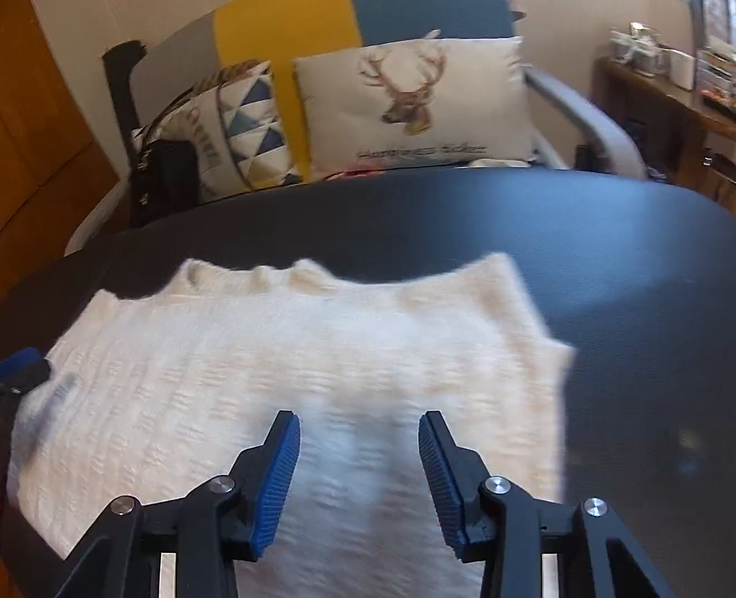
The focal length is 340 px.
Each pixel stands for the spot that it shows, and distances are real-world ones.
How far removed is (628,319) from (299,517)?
234mm

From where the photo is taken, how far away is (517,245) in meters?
0.252

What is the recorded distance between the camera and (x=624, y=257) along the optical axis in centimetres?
22.2

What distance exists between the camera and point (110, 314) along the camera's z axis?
252 mm

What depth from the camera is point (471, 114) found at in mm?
623

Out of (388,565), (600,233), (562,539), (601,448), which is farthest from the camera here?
(600,233)

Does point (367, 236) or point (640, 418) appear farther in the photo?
point (367, 236)

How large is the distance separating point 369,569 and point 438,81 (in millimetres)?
762

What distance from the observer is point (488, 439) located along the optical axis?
0.132 m

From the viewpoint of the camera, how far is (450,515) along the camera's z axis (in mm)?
70

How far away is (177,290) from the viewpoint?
25.6 cm

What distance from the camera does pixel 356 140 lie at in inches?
26.97

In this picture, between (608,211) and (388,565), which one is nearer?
(388,565)

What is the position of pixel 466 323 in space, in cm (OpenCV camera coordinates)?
(5.2, 1.2, 17.6)

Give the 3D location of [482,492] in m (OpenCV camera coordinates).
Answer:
(0.029, 0.047, 0.071)

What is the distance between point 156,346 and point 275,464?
17.3cm

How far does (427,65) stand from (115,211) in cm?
90.5

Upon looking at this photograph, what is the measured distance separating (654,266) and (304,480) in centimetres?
29.8

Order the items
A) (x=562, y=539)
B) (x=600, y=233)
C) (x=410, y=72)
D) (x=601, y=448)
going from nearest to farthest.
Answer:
(x=562, y=539) < (x=601, y=448) < (x=600, y=233) < (x=410, y=72)

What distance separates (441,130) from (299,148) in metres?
0.359

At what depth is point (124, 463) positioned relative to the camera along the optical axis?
0.467 ft

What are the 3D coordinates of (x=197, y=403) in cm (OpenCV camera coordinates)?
(-9.5, 5.7, 16.7)

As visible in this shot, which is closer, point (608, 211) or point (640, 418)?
point (640, 418)
